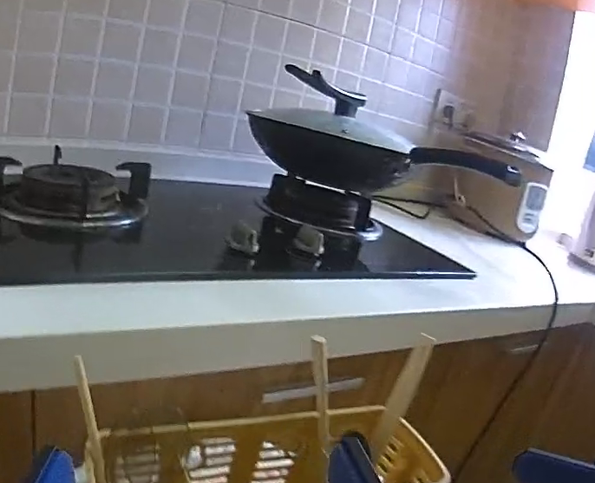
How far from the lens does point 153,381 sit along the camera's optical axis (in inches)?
17.57

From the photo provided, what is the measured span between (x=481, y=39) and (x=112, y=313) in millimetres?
1369

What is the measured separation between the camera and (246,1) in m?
0.987

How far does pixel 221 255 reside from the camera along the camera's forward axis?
1.995 feet

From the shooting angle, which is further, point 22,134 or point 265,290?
point 22,134

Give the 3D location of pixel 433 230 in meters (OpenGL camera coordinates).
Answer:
(0.285, 0.029, -1.097)

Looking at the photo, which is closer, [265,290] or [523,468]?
[523,468]

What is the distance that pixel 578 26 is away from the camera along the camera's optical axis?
4.441 feet

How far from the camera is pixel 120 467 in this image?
23.5cm

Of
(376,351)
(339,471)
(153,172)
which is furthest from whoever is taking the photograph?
(153,172)

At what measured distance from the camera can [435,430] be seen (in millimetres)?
813

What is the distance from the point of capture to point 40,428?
1.310 ft

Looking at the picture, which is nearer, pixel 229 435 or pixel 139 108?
pixel 229 435

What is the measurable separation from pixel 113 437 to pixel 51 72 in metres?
0.783

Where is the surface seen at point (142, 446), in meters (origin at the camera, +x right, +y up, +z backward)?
(-0.075, -0.101, -0.241)

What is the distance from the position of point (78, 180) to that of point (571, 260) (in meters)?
1.263

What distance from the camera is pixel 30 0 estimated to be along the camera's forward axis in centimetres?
75.4

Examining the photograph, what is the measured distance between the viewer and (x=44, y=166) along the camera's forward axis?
26.03 inches

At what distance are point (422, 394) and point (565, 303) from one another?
14.02 inches

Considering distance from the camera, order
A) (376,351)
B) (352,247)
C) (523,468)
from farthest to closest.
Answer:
(352,247) > (376,351) > (523,468)

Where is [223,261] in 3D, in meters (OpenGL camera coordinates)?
(-0.082, -0.022, -0.587)

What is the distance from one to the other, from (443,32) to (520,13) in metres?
0.394

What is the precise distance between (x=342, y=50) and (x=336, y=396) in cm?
82.6
